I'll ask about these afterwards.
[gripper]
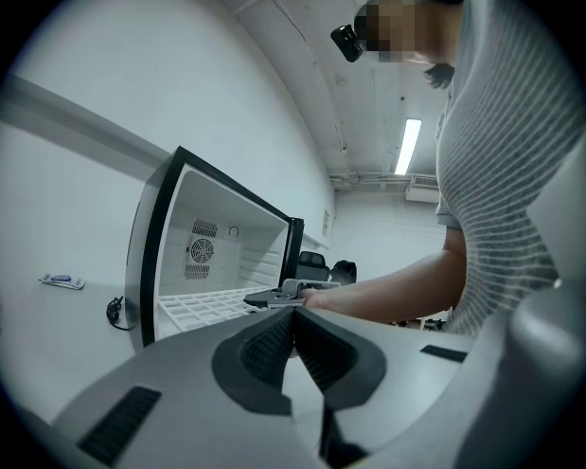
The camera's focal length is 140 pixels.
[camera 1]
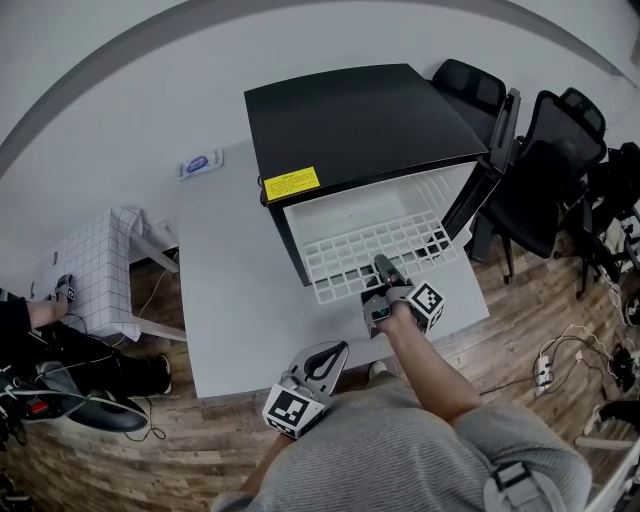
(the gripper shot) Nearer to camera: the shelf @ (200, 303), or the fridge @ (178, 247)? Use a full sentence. Of the fridge @ (178, 247) and the shelf @ (200, 303), the one nearer the lens is the shelf.
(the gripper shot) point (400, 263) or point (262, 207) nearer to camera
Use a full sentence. Depth-wise, of point (400, 263) and point (262, 207), the nearer is point (262, 207).
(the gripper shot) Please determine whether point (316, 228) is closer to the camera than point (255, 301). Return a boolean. False
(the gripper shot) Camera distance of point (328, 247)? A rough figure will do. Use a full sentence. The range from the camera to point (328, 247) is 3528 mm.
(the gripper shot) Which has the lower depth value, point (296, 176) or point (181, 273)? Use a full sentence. Measured from the camera, the closer of point (296, 176) and point (181, 273) is point (181, 273).
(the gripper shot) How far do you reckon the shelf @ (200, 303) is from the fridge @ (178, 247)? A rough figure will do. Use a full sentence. The distance of the shelf @ (200, 303) from the fridge @ (178, 247) is about 251 mm.
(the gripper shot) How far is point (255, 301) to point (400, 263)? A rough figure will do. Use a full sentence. In the real scene, point (255, 301) and point (400, 263) are separated by 3700 mm, point to point.
